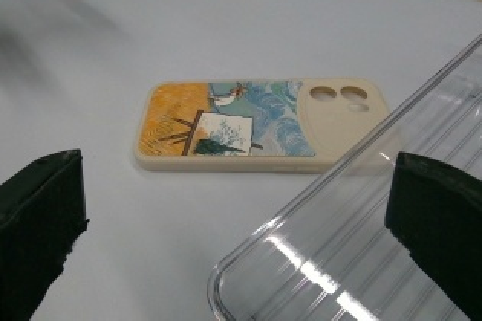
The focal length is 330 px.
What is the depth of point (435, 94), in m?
0.24
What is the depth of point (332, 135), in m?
0.21
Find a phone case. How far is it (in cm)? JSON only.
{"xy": [248, 126], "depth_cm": 22.0}
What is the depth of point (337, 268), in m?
0.17
